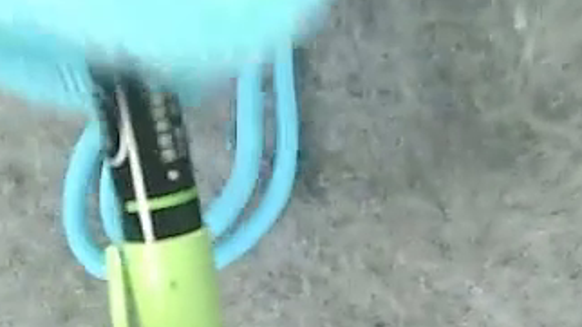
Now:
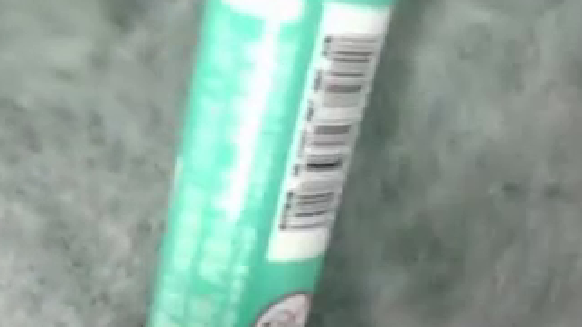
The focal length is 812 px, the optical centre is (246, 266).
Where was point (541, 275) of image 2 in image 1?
out of view
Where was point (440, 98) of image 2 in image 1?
out of view
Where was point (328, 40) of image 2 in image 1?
out of view
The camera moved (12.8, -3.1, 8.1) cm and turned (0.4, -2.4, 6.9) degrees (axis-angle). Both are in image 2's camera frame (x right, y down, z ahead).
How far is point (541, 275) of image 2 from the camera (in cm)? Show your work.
In image 1: out of view, so can't triangulate
Depth ≈ 11.8 cm
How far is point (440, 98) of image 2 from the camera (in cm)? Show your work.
In image 1: out of view, so can't triangulate
Depth ≈ 10.8 cm
